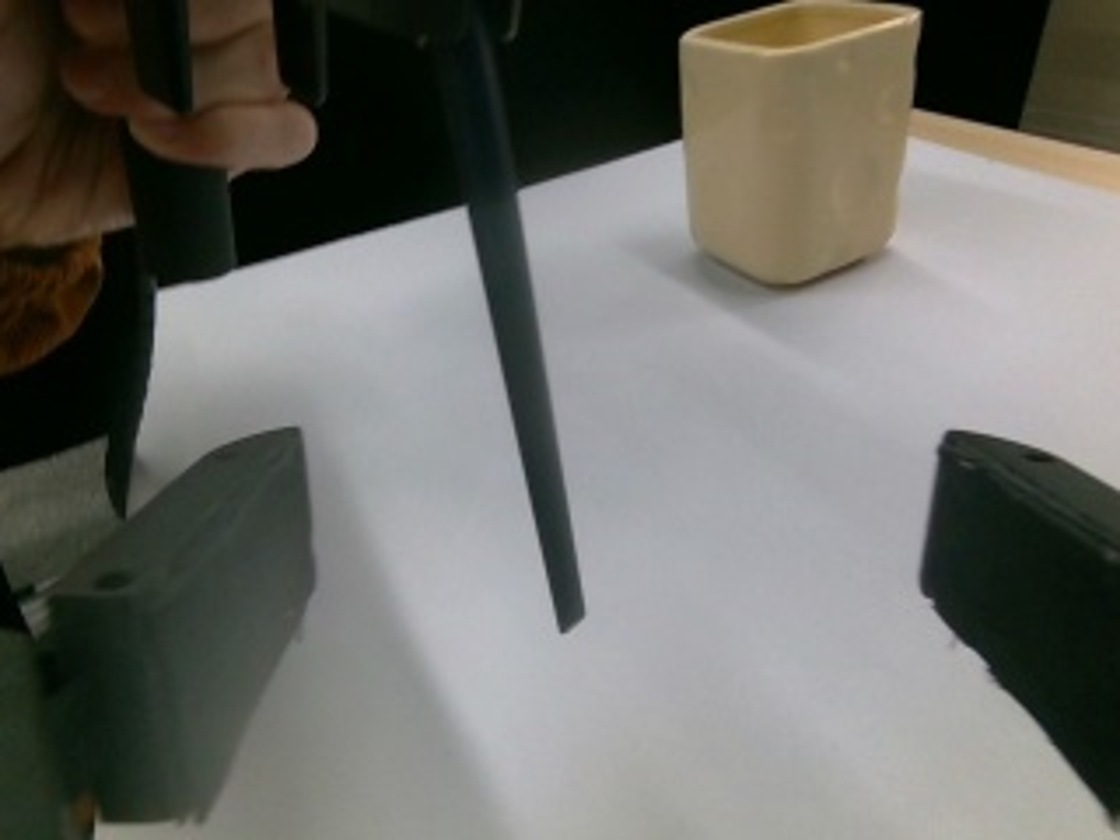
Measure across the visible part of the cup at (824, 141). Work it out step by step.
Real size ≈ 9.9 cm
Edge pixels: (684, 141), (904, 141)
Apparent size = 904 - 684 = 220 px
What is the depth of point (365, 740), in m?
0.209
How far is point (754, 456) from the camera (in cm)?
27.5
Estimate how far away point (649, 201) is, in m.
0.489
